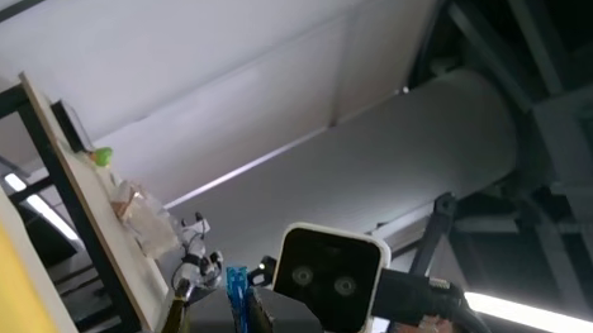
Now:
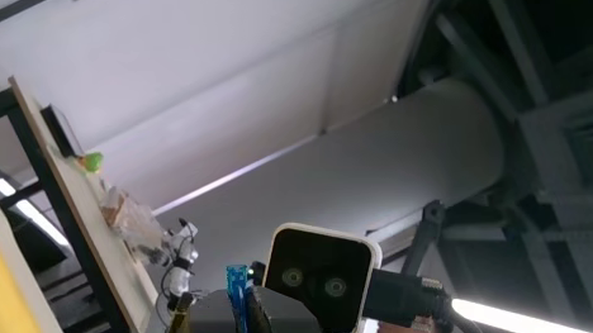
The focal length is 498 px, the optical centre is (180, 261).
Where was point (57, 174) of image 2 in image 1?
[68, 169]
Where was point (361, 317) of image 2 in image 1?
[370, 316]
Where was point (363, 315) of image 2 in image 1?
[371, 314]
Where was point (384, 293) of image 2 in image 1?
[393, 292]
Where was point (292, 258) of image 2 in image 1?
[301, 257]
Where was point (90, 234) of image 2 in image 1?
[101, 229]
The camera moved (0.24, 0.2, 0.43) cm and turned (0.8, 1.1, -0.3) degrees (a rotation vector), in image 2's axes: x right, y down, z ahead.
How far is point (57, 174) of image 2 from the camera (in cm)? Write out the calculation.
Match in image 1: (68, 169)
Lens distortion: small
Corrected for the turn = (68, 169) rotated by (-0.8, -1.1, 0.3) degrees = (59, 175)
Shift in x = 59 − 57 = 2 px, too small to triangulate
Depth ≈ 134.0 cm
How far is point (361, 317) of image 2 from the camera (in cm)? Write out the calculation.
Match in image 1: (370, 316)
Lens distortion: small
Corrected for the turn = (370, 316) rotated by (-0.8, -1.1, 0.3) degrees = (359, 324)
Shift in y = 324 − 317 = 7 px, too small to triangulate
Depth ≈ 20.1 cm
